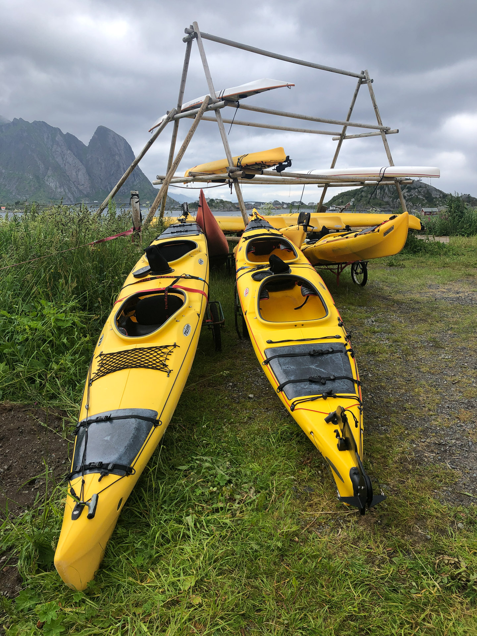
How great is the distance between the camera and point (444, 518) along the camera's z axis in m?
2.19

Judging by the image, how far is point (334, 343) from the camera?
319cm

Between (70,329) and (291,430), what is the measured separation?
2.75 m

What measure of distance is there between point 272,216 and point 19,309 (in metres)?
8.25

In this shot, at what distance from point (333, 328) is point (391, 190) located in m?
27.2

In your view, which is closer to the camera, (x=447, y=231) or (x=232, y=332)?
(x=232, y=332)

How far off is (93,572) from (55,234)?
14.4ft

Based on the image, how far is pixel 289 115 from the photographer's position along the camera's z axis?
30.3ft

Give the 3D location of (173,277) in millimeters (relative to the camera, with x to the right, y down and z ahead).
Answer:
(-774, -481, 4184)

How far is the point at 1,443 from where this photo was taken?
280 cm

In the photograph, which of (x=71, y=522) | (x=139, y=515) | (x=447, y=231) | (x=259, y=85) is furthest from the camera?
(x=447, y=231)

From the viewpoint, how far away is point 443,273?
862 cm

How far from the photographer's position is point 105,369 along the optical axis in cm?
291

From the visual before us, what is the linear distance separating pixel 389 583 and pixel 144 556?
1.36 metres

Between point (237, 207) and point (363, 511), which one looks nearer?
point (363, 511)

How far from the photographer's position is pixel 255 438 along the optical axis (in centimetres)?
301

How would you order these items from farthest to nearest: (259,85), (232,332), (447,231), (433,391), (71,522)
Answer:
(447,231), (259,85), (232,332), (433,391), (71,522)

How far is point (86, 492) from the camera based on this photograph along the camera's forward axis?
2014 millimetres

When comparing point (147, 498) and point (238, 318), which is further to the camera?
point (238, 318)

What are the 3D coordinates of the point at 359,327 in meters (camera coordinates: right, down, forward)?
(1.89, 0.14, 5.45)

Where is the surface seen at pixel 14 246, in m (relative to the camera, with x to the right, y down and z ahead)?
(-2.99, -0.95, 4.67)

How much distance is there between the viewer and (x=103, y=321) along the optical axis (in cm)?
462

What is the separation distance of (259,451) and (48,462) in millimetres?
1644
